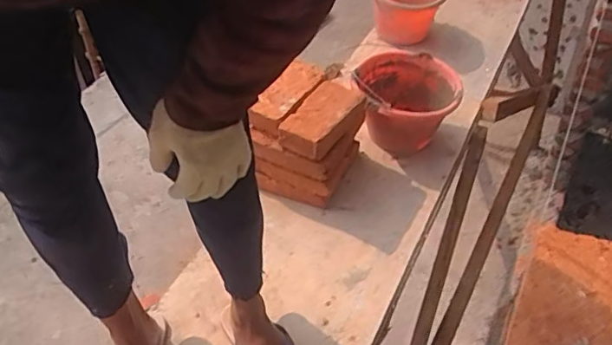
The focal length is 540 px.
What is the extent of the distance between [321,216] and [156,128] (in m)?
0.611

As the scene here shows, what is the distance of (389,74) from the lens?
1.368 m

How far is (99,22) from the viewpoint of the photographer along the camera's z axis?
1.944 feet

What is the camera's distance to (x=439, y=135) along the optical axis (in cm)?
137.7

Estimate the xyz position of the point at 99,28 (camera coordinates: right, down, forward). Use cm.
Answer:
(-22.8, -15.9, 59.8)

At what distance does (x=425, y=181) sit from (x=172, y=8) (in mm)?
855

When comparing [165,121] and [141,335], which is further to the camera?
[141,335]

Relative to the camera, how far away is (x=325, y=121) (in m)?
1.081

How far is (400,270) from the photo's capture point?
1083 millimetres

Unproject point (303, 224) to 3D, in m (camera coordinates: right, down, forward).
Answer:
(-0.005, 0.111, 1.153)

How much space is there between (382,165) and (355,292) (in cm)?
35.8

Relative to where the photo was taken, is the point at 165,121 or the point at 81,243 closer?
the point at 165,121

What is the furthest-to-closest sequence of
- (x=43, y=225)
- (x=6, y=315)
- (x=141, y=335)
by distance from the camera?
(x=6, y=315)
(x=141, y=335)
(x=43, y=225)

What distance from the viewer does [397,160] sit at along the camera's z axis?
50.91 inches

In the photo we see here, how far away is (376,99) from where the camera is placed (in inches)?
47.30

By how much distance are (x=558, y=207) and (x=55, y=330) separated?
2.264m

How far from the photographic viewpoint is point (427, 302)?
53.11 inches

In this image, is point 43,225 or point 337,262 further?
point 337,262

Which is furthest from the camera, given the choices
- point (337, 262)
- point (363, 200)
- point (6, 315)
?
point (6, 315)

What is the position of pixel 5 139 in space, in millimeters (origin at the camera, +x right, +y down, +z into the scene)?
(-326, -35, 590)

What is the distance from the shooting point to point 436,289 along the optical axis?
4.457 feet

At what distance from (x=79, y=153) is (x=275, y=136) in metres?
0.488

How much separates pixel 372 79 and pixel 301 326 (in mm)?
635
